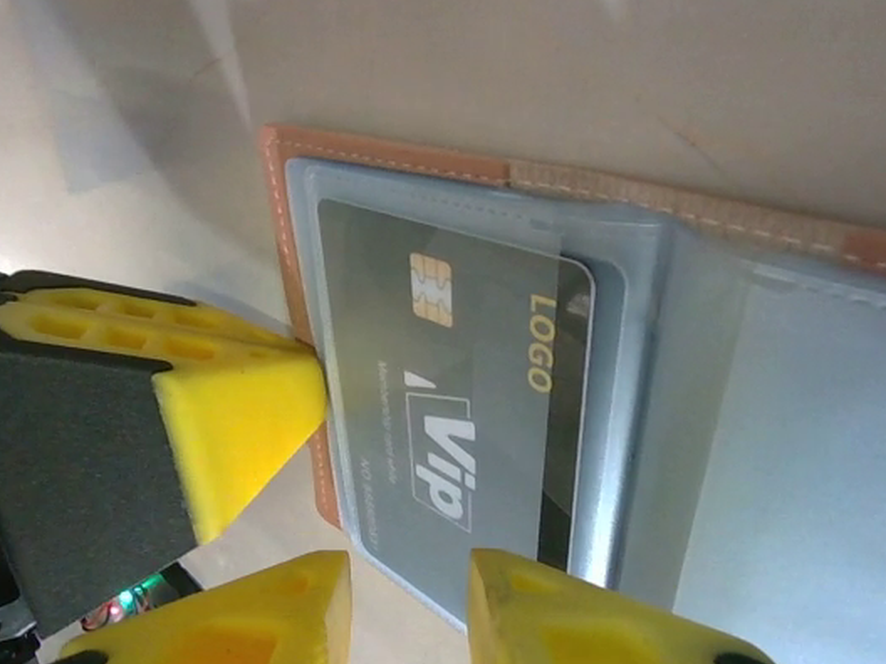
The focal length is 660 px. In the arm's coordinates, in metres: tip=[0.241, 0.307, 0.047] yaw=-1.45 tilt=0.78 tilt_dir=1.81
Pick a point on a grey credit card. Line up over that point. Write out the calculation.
Grey credit card: at (447, 416)
Going straight down, the gripper lands at: (513, 496)
Offset right in the picture ≈ -0.015 m
Offset up in the picture ≈ 0.009 m
Picture right, in the arm's axes = (cos(yaw), sin(yaw)) = (cos(-1.45), sin(-1.45)) = (0.121, -0.993)
Picture up, in the arm's axes = (-sin(yaw), cos(yaw)) = (0.993, 0.121)
Move = offset right × picture right + offset up × picture up = -0.015 × (0.121, -0.993) + 0.009 × (0.993, 0.121) = (0.007, 0.016) m
New position = tip + move = (0.241, 0.307) + (0.007, 0.016) = (0.248, 0.323) m
Distance to move = √(0.007² + 0.016²) = 0.017 m
Lined up already (within 0.02 m)? 0.017 < 0.02, so yes
